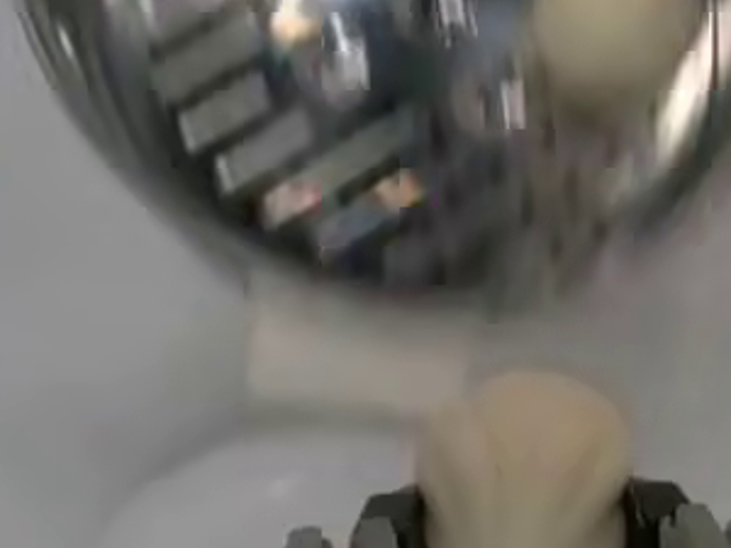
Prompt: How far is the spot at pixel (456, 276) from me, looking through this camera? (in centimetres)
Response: 34.7 cm.

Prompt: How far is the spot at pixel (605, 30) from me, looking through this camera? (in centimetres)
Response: 34.3 cm.

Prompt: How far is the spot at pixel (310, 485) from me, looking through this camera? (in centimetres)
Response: 47.3 cm.

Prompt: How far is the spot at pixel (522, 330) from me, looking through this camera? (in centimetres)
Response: 49.5 cm.

